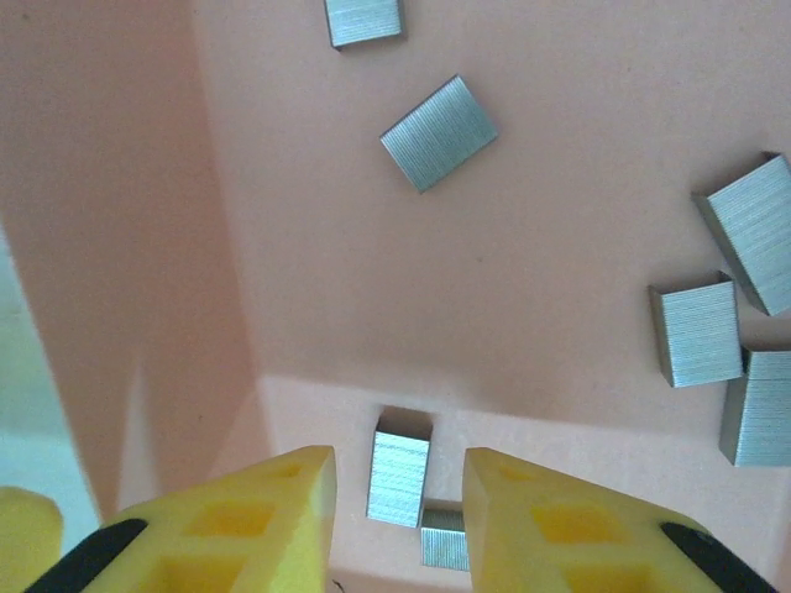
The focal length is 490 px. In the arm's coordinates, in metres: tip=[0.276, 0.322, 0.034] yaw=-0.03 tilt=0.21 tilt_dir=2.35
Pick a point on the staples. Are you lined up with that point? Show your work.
Staples: pixel (399, 470)
Spot straight below the gripper: (408, 433)
Gap right in the image: about -0.003 m
Gap up in the image: about -0.010 m
Image right, in the arm's axes = (cos(yaw), sin(yaw)) = (cos(-0.03), sin(-0.03)) = (1.000, -0.030)
Image up, in the arm's axes = (-sin(yaw), cos(yaw)) = (0.030, 1.000)
Move = gap right * image right + gap up * image up = -0.003 * (1.000, -0.030) + (-0.010) * (0.030, 1.000) = (-0.003, -0.010) m
Target = tip + move = (0.276, 0.322) + (-0.003, -0.010) = (0.273, 0.312) m
Length of the move = sqrt((-0.003)^2 + (-0.010)^2) = 0.010 m
Lined up (within 0.02 m)? 0.010 < 0.02, so yes
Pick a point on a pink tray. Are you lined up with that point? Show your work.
Pink tray: pixel (111, 247)
Spot straight below the gripper: (408, 433)
Gap right in the image: about -0.043 m
Gap up in the image: about 0.046 m
Image right, in the arm's axes = (cos(yaw), sin(yaw)) = (cos(-0.03), sin(-0.03)) = (1.000, -0.030)
Image up, in the arm's axes = (-sin(yaw), cos(yaw)) = (0.030, 1.000)
Move = gap right * image right + gap up * image up = -0.043 * (1.000, -0.030) + 0.046 * (0.030, 1.000) = (-0.042, 0.047) m
Target = tip + move = (0.276, 0.322) + (-0.042, 0.047) = (0.234, 0.369) m
Length of the move = sqrt((-0.042)^2 + 0.047^2) = 0.063 m
Lined up (within 0.02 m)? 0.063 >= 0.02, so no
